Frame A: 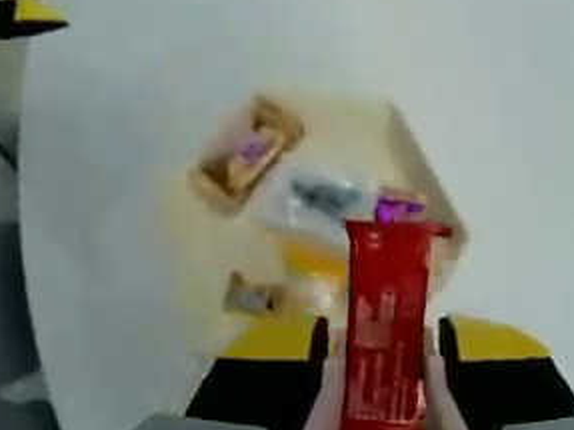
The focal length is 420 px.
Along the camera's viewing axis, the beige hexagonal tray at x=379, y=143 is 32 cm out.
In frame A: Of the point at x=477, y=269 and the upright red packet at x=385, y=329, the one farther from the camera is the point at x=477, y=269.
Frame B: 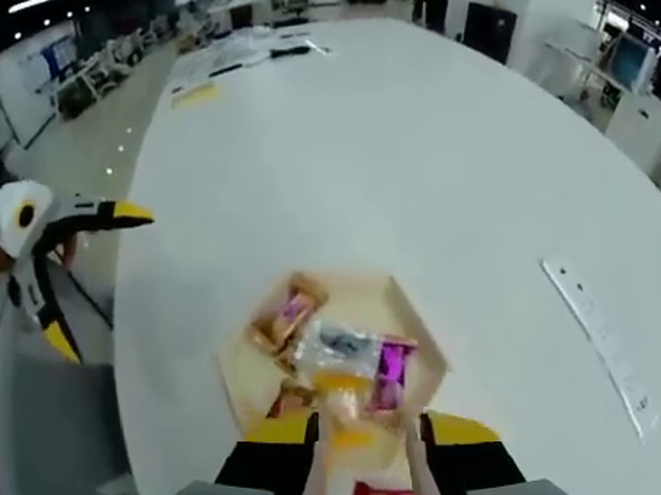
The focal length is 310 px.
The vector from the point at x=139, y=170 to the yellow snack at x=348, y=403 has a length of 63 cm.
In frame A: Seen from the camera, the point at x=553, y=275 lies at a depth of 27 cm.
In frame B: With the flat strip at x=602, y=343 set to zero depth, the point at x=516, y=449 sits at -5 cm.
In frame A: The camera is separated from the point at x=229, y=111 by 36 cm.
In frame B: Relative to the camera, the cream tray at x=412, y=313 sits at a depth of 29 cm.
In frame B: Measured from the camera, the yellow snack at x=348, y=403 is 25 cm away.
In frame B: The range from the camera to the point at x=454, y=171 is 47 cm.
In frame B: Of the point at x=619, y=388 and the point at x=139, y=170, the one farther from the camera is the point at x=139, y=170.
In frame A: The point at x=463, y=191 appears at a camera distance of 31 cm.
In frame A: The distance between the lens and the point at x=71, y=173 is 37 cm.
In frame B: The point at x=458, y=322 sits 31 cm from the camera.
